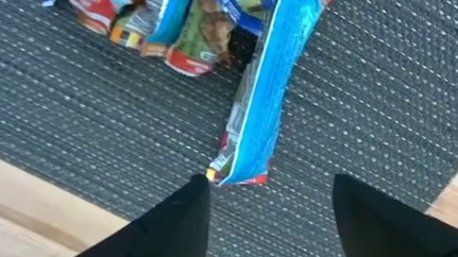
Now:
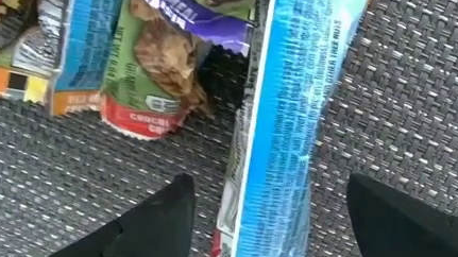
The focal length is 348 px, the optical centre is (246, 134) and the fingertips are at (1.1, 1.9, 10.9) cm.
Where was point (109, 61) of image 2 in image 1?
[183, 30]
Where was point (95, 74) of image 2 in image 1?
[170, 36]
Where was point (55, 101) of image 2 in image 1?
[144, 48]
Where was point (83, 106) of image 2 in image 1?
[154, 53]
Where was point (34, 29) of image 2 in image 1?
[142, 7]
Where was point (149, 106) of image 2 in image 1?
[201, 57]
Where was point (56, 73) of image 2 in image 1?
[150, 33]
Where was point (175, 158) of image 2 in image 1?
[203, 89]
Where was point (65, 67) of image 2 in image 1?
[157, 30]
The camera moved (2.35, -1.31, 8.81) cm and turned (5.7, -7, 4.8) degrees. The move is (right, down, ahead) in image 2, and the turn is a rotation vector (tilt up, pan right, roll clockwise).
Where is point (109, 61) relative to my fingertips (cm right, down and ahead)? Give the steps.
Match in image 1: (183, 30)
Lens distortion: small
Corrected for the turn = (183, 30) rotated by (-5.7, 7, -4.8) degrees = (220, 72)
Shift in x = 220 - 109 = 111 px
Pixels from centre = 220 - 246 = -26 px
Depth = (focal length * move right - pixels from centre * move ahead) / shift = (348 * 2.35 - (-26) * 8.81) / 111 = (817.8 - (-229.06)) / 111 = 1046.86 / 111 = 9.4 cm
Right of the camera = (x - centre x) * depth / focal length = (109 - 246) * 9.4 / 348 = -3.7 cm
Down from the camera = (y - centre y) * depth / focal length = (61 - 134) * 9.4 / 348 = -2.0 cm
From the fingertips = (right, down, depth) - fingertips = (-3.7, -2.0, 9.4) - (1.1, 1.9, 10.9) = (-4.8, -3.9, -1.5) cm
Between the fingers? no
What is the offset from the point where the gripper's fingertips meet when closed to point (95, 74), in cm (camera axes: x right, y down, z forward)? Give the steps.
Match in image 1: (170, 36)
Lens distortion: small
Corrected for the turn = (170, 36) rotated by (-5.7, 7, -4.8) degrees = (209, 79)
Shift in x = 209 - 95 = 114 px
Pixels from centre = 209 - 246 = -37 px
Depth = (focal length * move right - pixels from centre * move ahead) / shift = (348 * 2.35 - (-37) * 8.81) / 114 = (817.8 - (-325.97)) / 114 = 1143.77 / 114 = 10.0 cm
Right of the camera = (x - centre x) * depth / focal length = (95 - 246) * 10.0 / 348 = -4.3 cm
Down from the camera = (y - centre y) * depth / focal length = (74 - 134) * 10.0 / 348 = -1.7 cm
From the fingertips = (right, down, depth) - fingertips = (-4.3, -1.7, 10.0) - (1.1, 1.9, 10.9) = (-5.4, -3.6, -0.9) cm
Between the fingers? no
